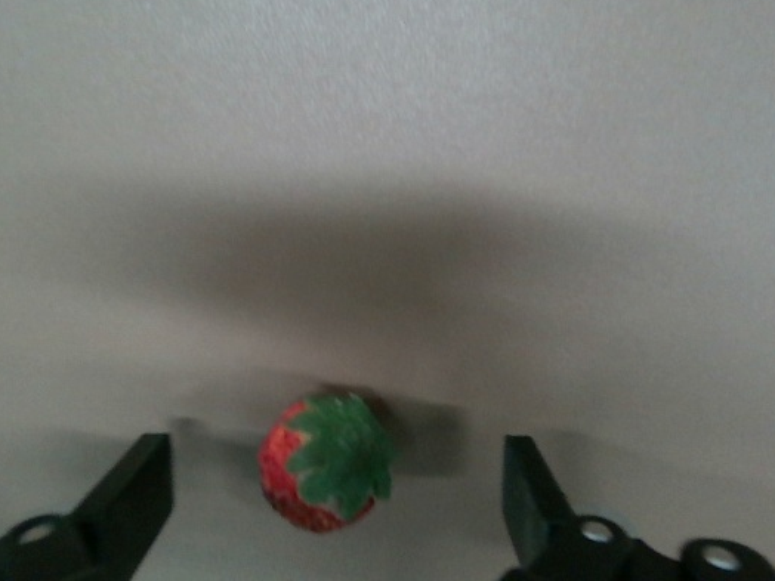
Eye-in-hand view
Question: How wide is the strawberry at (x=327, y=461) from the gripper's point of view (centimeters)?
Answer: That'd be about 3.3 cm.

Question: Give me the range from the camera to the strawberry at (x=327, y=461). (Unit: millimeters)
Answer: 136 mm, roughly.

